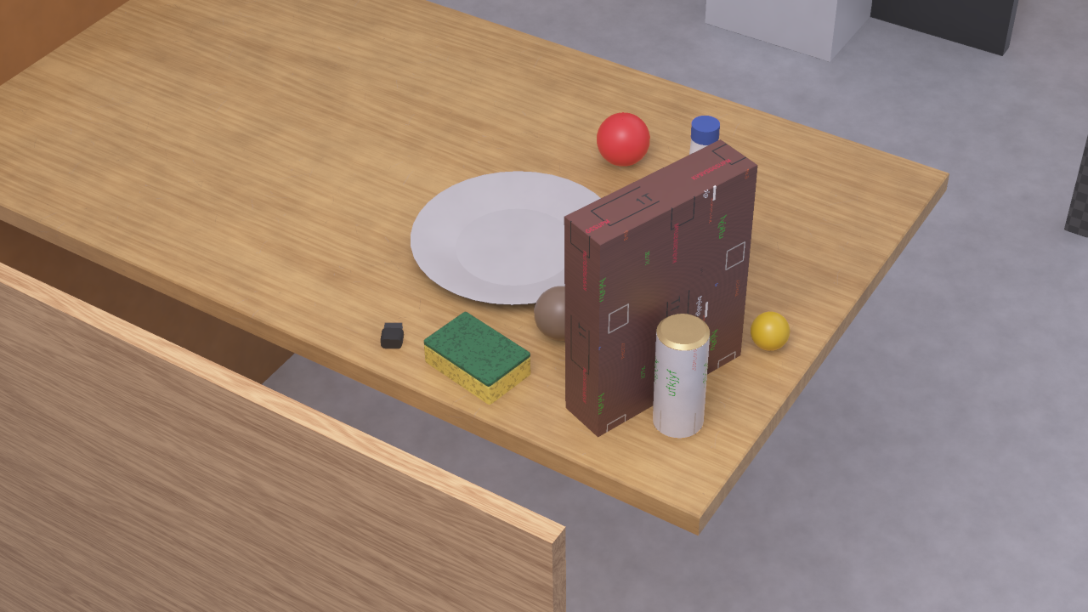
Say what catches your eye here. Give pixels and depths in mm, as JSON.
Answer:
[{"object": "ball", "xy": [770, 331], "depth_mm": 1788}, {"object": "plug", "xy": [392, 336], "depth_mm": 1821}]

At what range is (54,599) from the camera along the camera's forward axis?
6.245 ft

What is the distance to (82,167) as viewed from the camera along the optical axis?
2.084 metres

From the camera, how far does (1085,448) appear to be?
9.499ft

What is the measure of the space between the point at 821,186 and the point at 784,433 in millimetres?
976

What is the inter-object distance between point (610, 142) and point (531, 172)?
10.4cm

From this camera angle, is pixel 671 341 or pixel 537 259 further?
pixel 537 259

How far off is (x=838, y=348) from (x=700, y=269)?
1477mm

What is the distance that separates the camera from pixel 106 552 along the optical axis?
1.747 meters

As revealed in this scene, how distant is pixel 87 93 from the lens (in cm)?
220.6

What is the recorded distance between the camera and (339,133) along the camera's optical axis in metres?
2.130

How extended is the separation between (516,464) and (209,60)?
0.964 metres

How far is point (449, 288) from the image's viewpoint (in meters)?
1.870

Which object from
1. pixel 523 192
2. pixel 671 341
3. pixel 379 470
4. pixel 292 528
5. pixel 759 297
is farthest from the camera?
pixel 523 192

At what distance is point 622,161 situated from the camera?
2041 mm

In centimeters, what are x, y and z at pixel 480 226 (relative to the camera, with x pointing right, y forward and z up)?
(-7.6, 197.9, 9.5)

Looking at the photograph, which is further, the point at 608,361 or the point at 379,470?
the point at 608,361

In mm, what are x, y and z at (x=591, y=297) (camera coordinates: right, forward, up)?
(46, 1607, 8)
